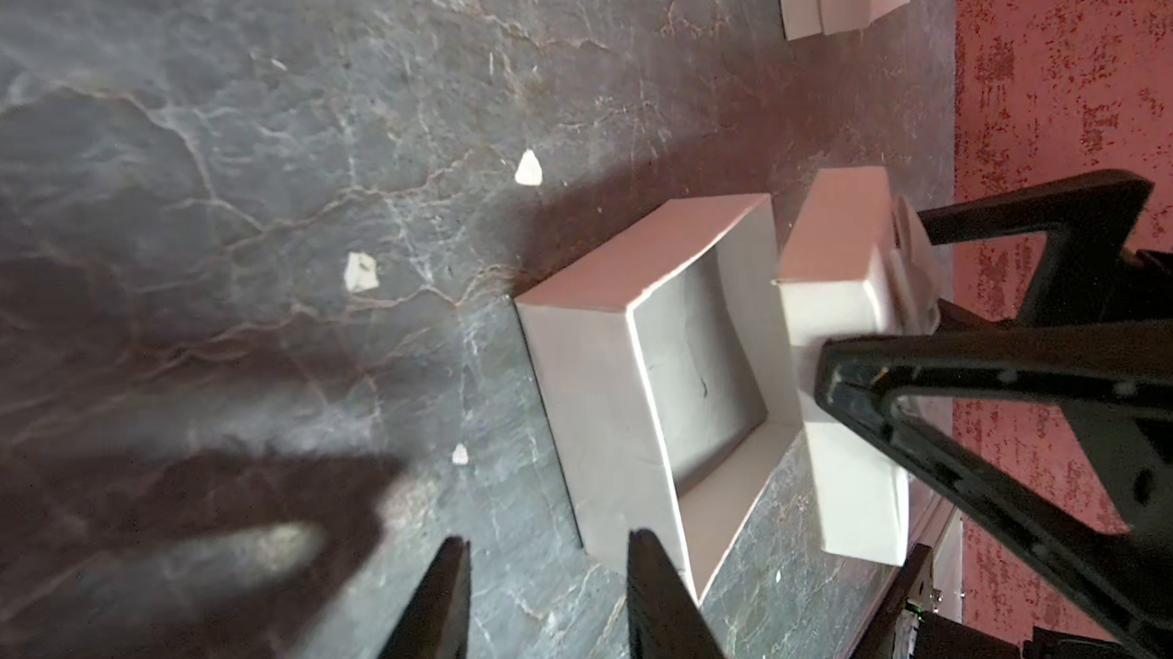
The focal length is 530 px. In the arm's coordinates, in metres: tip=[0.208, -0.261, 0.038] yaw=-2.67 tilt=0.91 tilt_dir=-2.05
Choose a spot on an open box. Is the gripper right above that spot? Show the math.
Open box: pixel (577, 403)
Going straight down, the gripper lands at: (454, 508)
Gap right in the image ≈ 0.024 m
Gap up in the image ≈ 0.019 m
Image right, in the arm's axes = (cos(yaw), sin(yaw)) = (cos(-2.67), sin(-2.67)) = (-0.891, -0.454)
Image up, in the arm's axes = (-sin(yaw), cos(yaw)) = (0.454, -0.891)
Move = gap right × image right + gap up × image up = 0.024 × (-0.891, -0.454) + 0.019 × (0.454, -0.891) = (-0.013, -0.028) m
Goal = tip + move = (0.208, -0.261) + (-0.013, -0.028) = (0.195, -0.289) m
Length of the move = √((-0.013)² + (-0.028)²) = 0.031 m
Lined up (within 0.02 m)? 0.031 ≥ 0.02, so no
